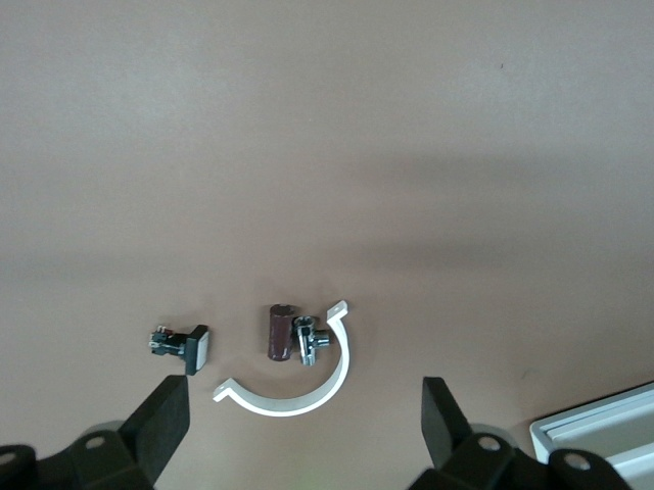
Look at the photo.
- Which is closest to the camera between point (114, 435) and the small metal fitting located at (309, 338)?
- point (114, 435)
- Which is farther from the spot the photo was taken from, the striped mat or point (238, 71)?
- I can't see the striped mat here.
- Give a pixel on a white curved clamp, and its distance along the optical axis in meters.
- (277, 411), 0.490 m
- At which pixel can you see a brown cylinder, and how far away, in meters?
- (277, 331), 0.451 m
